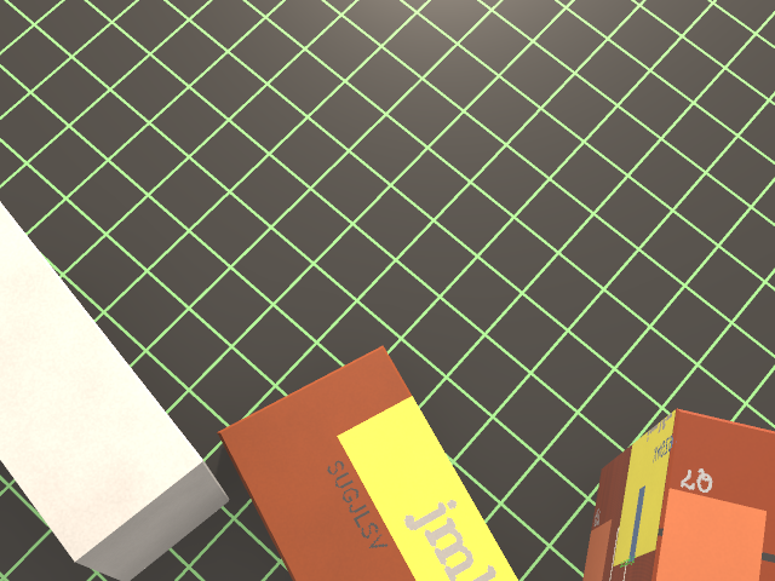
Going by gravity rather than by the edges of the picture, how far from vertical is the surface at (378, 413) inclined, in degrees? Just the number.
90
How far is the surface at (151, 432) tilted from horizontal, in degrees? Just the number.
0
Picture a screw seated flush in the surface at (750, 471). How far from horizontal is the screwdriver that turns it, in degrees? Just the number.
90
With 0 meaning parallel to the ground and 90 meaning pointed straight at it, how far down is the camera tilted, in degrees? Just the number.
70
